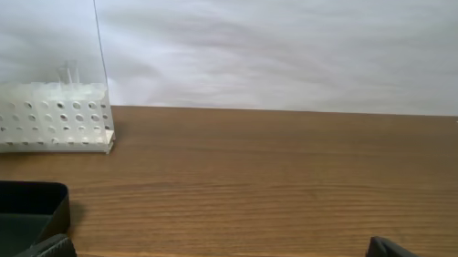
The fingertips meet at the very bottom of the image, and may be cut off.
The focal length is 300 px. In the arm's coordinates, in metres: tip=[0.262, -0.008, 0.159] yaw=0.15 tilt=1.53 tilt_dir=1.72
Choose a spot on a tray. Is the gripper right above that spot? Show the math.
Tray: pixel (3, 198)
Going straight down, the gripper lands: below the picture
Gap right in the picture ≈ -0.241 m
Gap up in the picture ≈ 0.193 m
Picture right, in the arm's axes = (cos(yaw), sin(yaw)) = (cos(0.15), sin(0.15)) = (0.989, 0.149)
Picture up, in the arm's axes = (-sin(yaw), cos(yaw)) = (-0.149, 0.989)
Move = gap right × picture right + gap up × picture up = -0.241 × (0.989, 0.149) + 0.193 × (-0.149, 0.989) = (-0.267, 0.155) m
New position = tip + move = (0.262, -0.008) + (-0.267, 0.155) = (-0.005, 0.147) m
Distance to move = √((-0.267)² + 0.155²) = 0.309 m
Lined up (within 0.02 m)? 0.309 ≥ 0.02, so no
